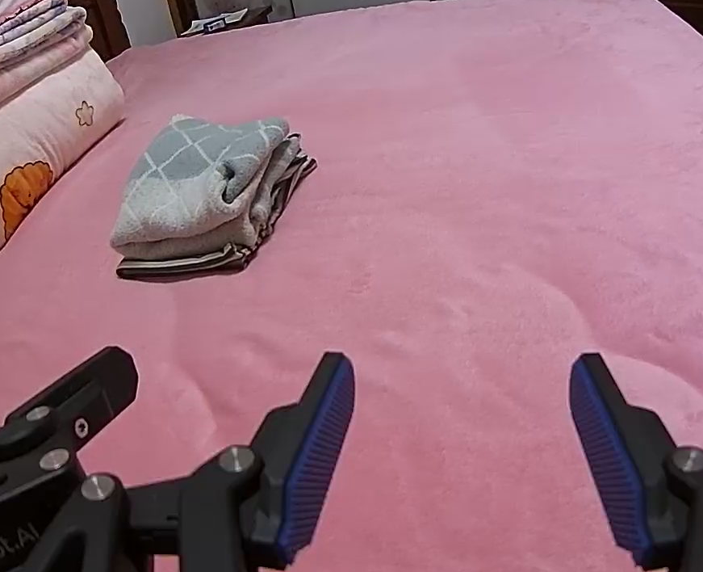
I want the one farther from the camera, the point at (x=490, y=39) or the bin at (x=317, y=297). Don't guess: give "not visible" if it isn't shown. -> not visible
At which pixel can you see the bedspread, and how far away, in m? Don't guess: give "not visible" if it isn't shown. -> (x=524, y=258), 0.486 meters
